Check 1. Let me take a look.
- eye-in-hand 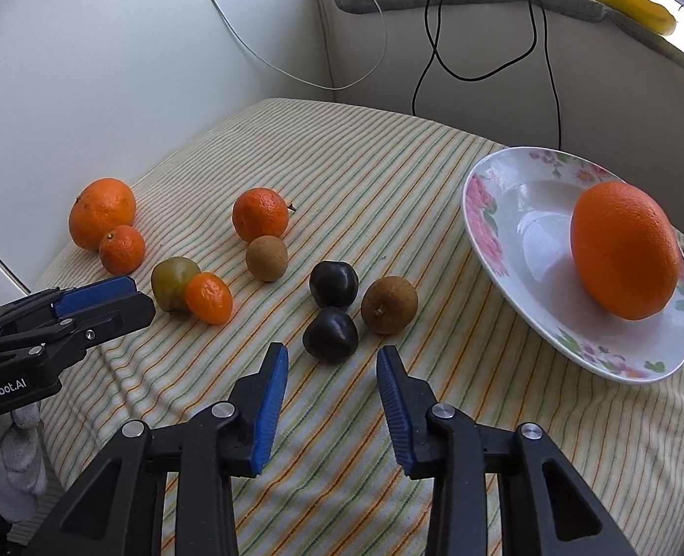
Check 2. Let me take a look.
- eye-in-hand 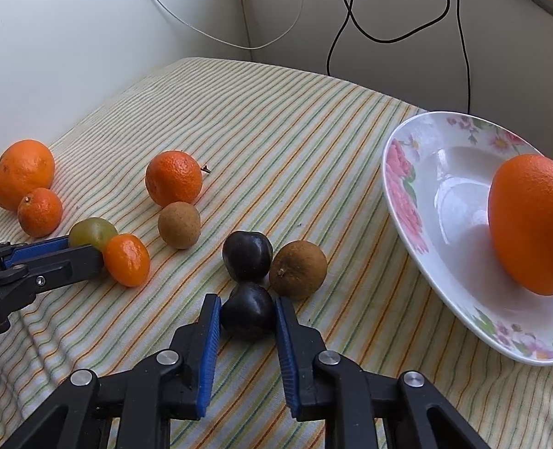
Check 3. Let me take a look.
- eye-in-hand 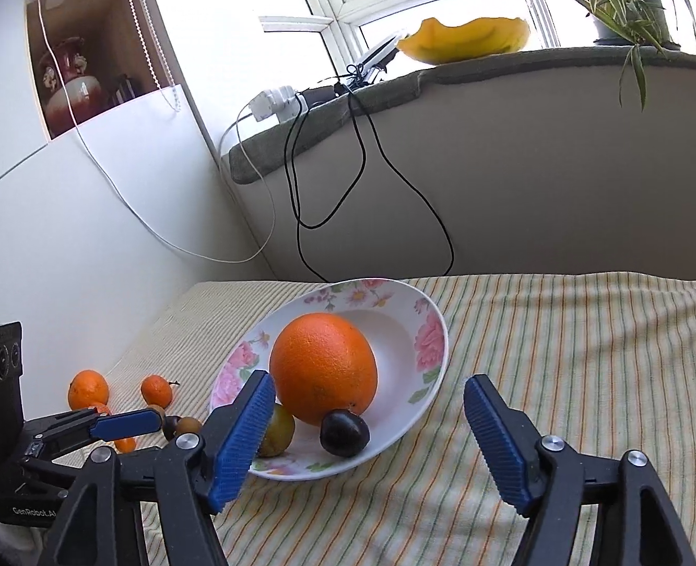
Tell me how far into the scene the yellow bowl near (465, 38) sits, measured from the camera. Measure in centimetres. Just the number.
28.6
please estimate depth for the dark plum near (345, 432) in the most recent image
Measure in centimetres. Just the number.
14.4
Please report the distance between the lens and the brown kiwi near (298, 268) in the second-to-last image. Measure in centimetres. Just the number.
11.9
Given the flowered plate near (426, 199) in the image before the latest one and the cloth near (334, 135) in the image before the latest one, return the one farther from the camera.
cloth
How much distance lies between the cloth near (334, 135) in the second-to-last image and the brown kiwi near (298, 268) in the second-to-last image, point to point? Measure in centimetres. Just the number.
12.9
